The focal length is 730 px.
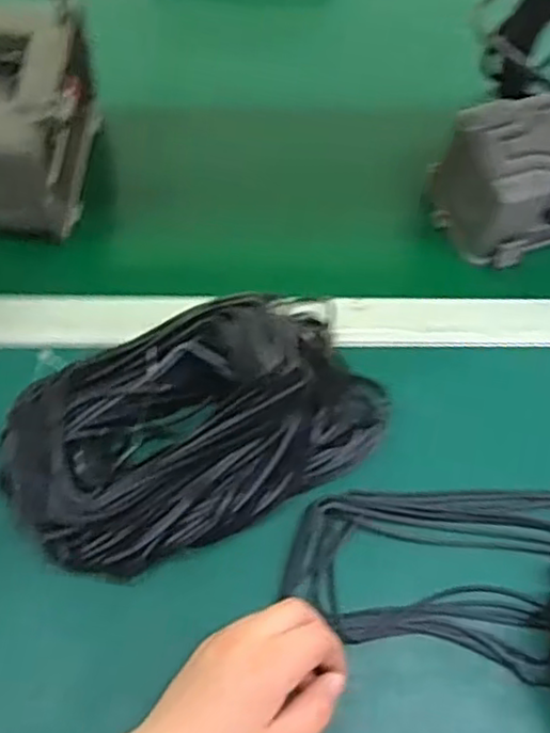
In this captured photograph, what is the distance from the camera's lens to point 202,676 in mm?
362

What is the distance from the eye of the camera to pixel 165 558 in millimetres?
451

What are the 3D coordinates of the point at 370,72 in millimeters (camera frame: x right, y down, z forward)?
(111, -346, 895)

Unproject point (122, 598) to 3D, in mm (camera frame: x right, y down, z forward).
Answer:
(-95, 144, 440)

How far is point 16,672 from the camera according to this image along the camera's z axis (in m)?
0.423

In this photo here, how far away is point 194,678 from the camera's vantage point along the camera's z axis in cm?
36.7

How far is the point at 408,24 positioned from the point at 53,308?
560 mm

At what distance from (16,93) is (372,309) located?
0.303 metres

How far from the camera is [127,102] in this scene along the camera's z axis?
0.864 meters

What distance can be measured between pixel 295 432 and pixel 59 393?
15.1cm

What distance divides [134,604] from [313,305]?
0.800 feet

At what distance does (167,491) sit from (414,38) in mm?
661

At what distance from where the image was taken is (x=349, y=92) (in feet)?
2.977

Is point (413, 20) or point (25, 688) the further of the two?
point (413, 20)

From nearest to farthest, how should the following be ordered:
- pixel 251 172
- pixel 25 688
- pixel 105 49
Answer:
1. pixel 25 688
2. pixel 105 49
3. pixel 251 172

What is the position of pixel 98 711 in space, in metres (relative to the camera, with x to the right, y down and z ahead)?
(-0.103, 0.201, 0.410)

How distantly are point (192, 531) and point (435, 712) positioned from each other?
179 mm

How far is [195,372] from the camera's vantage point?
49.0cm

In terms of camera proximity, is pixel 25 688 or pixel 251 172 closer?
pixel 25 688

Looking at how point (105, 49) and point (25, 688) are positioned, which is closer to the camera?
point (25, 688)

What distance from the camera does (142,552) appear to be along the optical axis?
1.450 feet

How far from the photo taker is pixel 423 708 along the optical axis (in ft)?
1.398

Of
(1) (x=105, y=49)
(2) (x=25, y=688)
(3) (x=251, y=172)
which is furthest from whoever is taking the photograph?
(3) (x=251, y=172)
